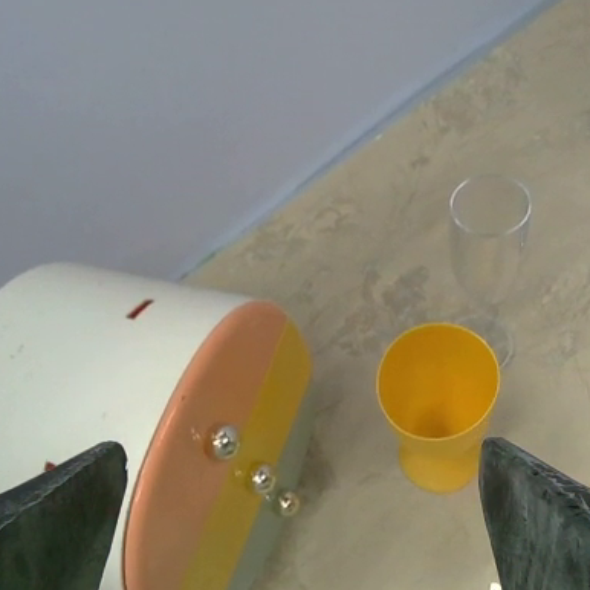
Determine the axial distance between the fingertips and the upright orange cup @ (436,401).
A: 38 centimetres
B: 21 centimetres
B
Give me the side offset to the upright orange cup @ (436,401), measured from the fingertips.
A: right: 9 centimetres
B: left: 9 centimetres
A
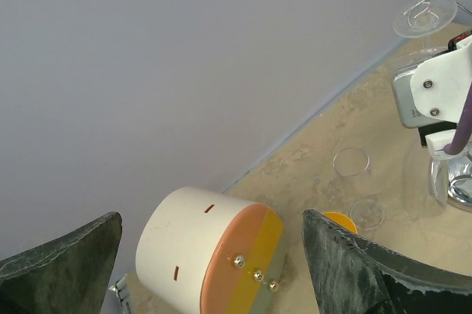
Determine the axial distance between the fingertips and the white cylinder @ (181,260).
A: 13 centimetres
B: 19 centimetres
A
Give me the side offset to the white cylinder @ (181,260), measured from the fingertips.
A: right: 6 centimetres
B: left: 6 centimetres
B
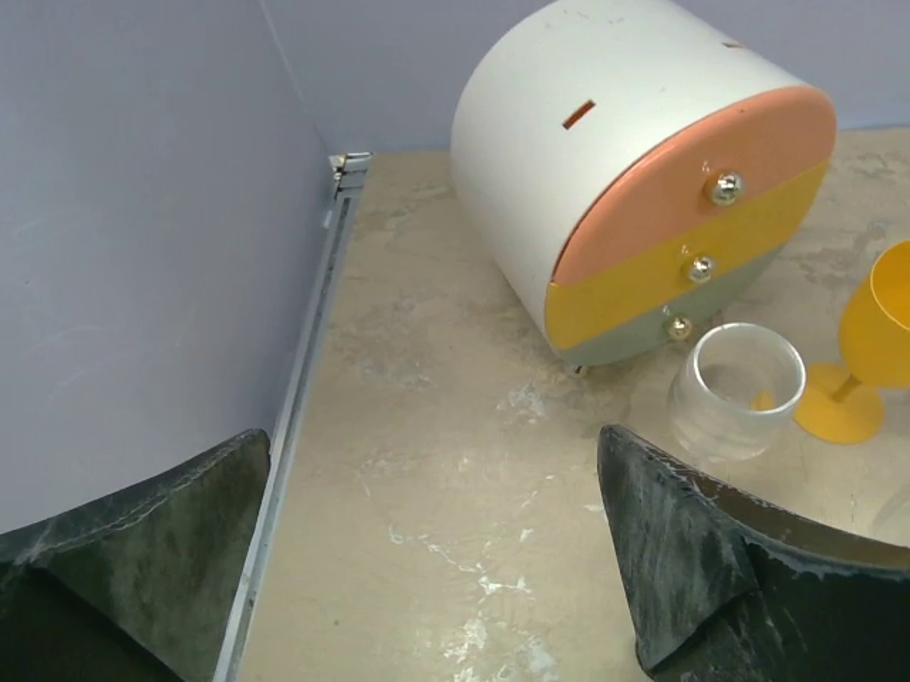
Determine the axial distance between the fingertips and the round white drawer box @ (626,157).
A: 20 centimetres
B: 51 centimetres
C: 32 centimetres
D: 80 centimetres
A
Give me the side offset to the round white drawer box @ (626,157), measured from the fingertips.
A: left: 10 centimetres
B: right: 10 centimetres
B
